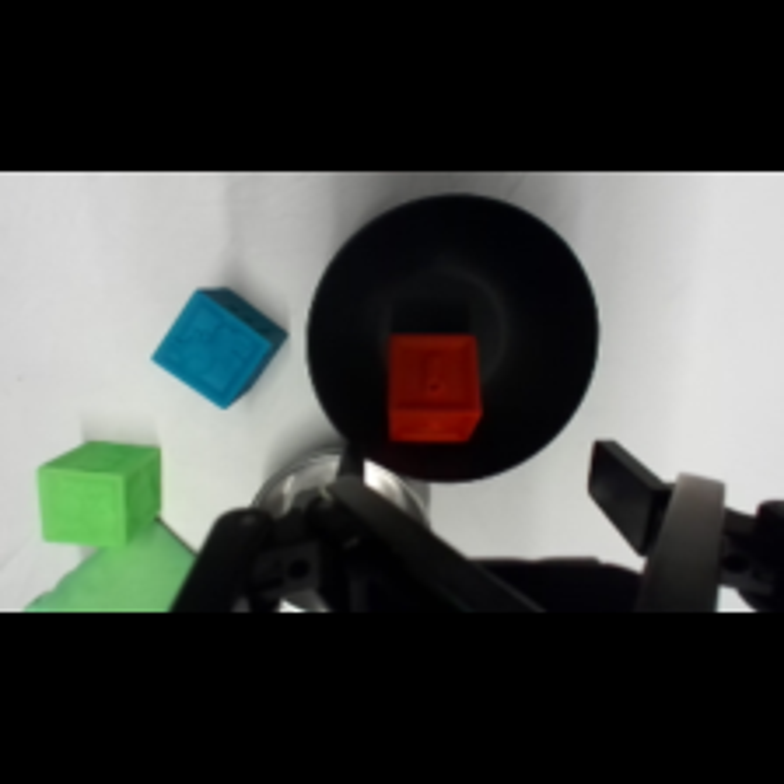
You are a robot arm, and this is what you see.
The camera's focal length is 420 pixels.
Planning a pinch grasp on the red cube @ x=432, y=390: how wide is it?
(1) 24 millimetres (2) 116 millimetres (3) 53 millimetres
Answer: 3
Next, the distance between the black bowl @ x=526, y=281 and the blue cube @ x=218, y=348.
(1) 204 millimetres (2) 117 millimetres
Answer: 1
